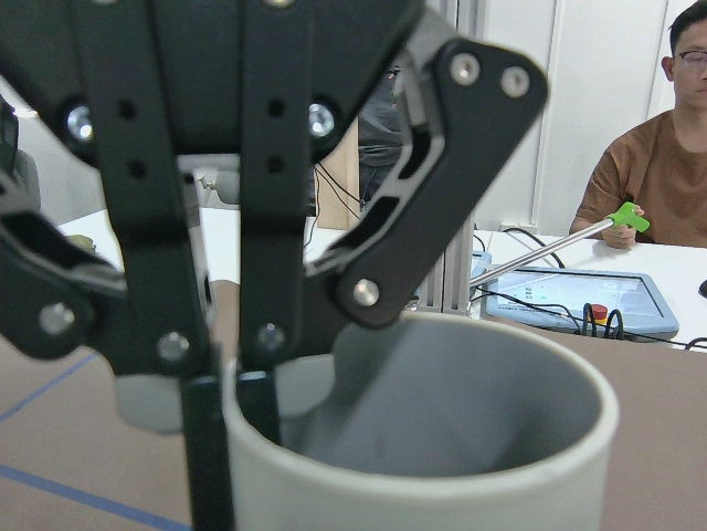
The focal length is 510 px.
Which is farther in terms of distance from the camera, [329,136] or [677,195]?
[677,195]

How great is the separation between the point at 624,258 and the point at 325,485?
48.30 inches

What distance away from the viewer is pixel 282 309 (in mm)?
95

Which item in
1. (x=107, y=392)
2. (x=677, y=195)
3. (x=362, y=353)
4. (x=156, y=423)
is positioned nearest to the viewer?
(x=156, y=423)

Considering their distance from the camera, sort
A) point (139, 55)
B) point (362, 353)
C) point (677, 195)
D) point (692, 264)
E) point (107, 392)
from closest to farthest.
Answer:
point (139, 55), point (362, 353), point (107, 392), point (692, 264), point (677, 195)

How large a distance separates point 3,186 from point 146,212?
39 mm

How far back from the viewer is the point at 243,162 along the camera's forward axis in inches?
3.35

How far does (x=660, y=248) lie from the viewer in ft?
3.909

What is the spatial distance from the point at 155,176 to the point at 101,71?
1.7 centimetres

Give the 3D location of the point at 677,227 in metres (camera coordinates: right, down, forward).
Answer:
(0.862, -0.097, 1.361)

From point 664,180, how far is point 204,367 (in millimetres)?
1560

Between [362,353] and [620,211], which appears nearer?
[362,353]

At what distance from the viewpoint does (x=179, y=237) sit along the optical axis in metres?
0.088

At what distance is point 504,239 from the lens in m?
1.280

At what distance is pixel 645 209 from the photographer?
1401mm

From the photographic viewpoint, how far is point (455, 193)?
0.322ft

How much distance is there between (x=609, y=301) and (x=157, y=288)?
937 millimetres

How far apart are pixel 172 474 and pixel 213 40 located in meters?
0.448

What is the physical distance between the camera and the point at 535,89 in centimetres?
9.6

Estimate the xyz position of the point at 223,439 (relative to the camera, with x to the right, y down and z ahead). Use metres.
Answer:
(-0.025, 0.034, 0.098)

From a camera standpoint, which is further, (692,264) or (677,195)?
(677,195)

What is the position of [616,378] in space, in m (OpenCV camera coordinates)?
(0.288, 0.127, 0.562)

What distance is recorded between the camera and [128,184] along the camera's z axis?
0.270ft
